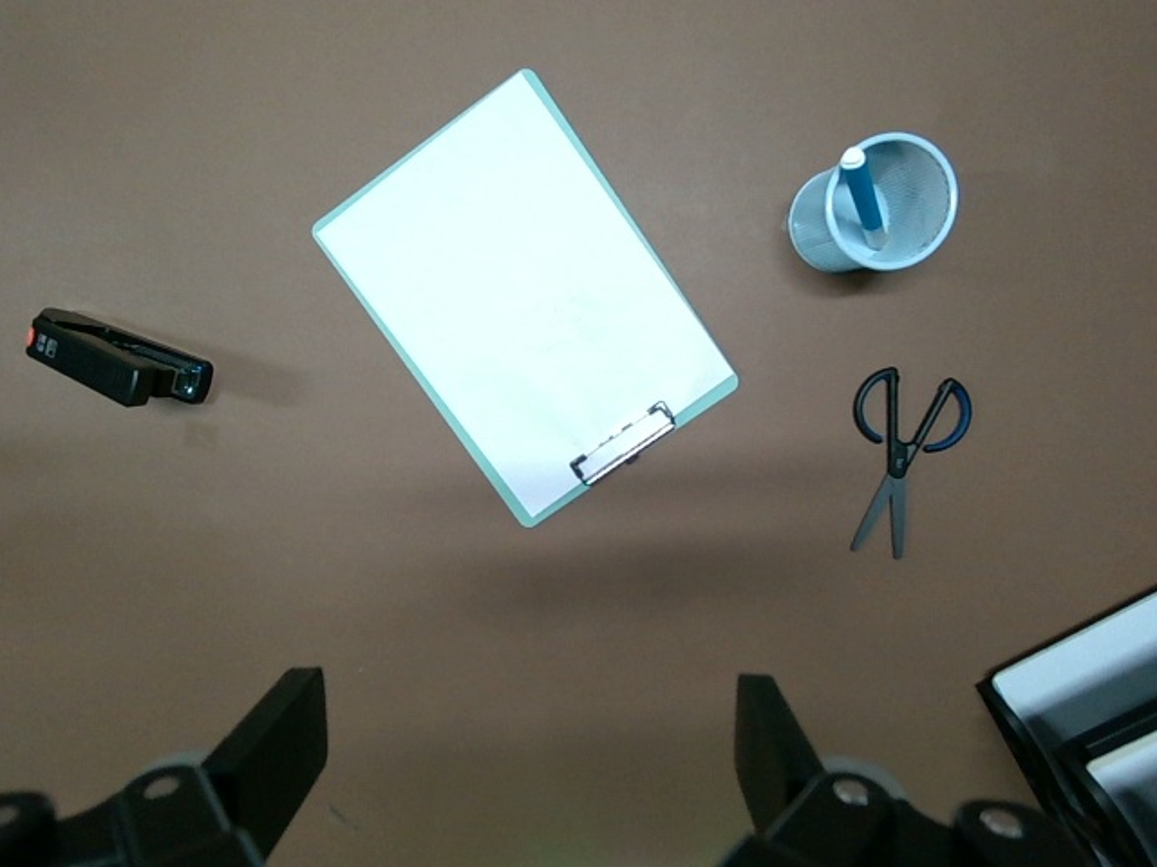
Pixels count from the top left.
Question: If this photo were flipped horizontally, which side would the blue marker located at (854, 167) be on, right or left?
Answer: left

Question: Which side should I shove the blue marker located at (854, 167) from, right or left, so it slides out of the frame across the closer side edge?
Answer: left

